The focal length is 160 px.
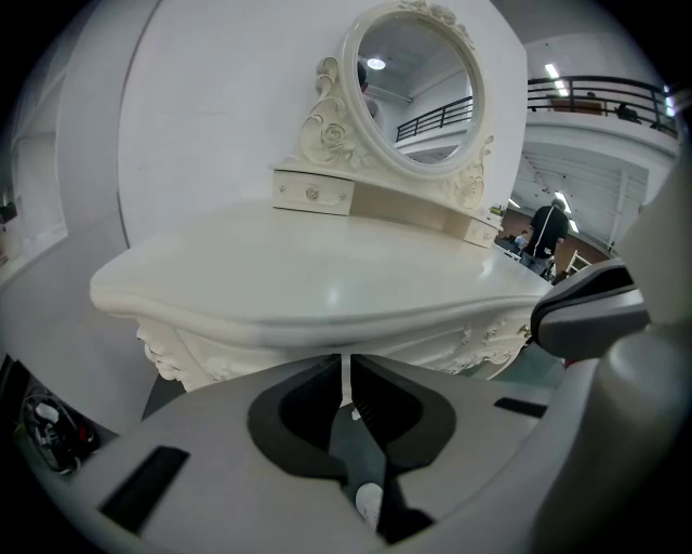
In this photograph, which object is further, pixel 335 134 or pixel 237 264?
pixel 335 134

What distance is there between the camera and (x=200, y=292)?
8.3 centimetres

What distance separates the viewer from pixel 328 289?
112 mm

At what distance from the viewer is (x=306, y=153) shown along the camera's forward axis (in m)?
0.345

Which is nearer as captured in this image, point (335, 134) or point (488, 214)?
point (335, 134)

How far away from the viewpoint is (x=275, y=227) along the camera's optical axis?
8.40 inches

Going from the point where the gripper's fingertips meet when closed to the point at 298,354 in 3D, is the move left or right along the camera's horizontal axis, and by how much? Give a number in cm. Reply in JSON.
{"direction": "left", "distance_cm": 4.0}

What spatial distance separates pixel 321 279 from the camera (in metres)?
0.121

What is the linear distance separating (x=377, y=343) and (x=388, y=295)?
35mm

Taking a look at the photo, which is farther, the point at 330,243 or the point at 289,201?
the point at 289,201

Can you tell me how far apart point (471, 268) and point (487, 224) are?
36.5cm

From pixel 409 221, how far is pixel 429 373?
51.3 cm

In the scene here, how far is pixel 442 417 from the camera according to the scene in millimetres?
40

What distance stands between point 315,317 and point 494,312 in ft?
0.705

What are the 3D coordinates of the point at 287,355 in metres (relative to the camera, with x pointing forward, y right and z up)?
(0.099, -0.040, -0.052)

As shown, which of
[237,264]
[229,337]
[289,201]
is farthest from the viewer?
[289,201]

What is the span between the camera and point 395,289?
0.417ft

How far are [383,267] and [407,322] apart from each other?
67 millimetres

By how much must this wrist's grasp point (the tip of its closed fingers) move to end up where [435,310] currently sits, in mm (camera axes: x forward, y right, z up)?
(7, 60, 27)

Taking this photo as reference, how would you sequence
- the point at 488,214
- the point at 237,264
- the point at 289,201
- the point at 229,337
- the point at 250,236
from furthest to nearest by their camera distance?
the point at 488,214
the point at 289,201
the point at 250,236
the point at 237,264
the point at 229,337

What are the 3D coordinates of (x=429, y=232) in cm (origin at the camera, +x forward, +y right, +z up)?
(42.2, 23.1, 12.6)

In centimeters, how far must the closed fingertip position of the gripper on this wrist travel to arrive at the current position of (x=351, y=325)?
3.0

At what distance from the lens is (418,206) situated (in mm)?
475

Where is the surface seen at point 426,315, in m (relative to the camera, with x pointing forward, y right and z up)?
(0.113, 0.059, -0.029)

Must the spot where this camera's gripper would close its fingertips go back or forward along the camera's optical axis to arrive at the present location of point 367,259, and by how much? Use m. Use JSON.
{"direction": "forward", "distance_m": 0.061}

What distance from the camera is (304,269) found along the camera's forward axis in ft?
0.427

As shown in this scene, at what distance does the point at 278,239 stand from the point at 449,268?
21.9 cm
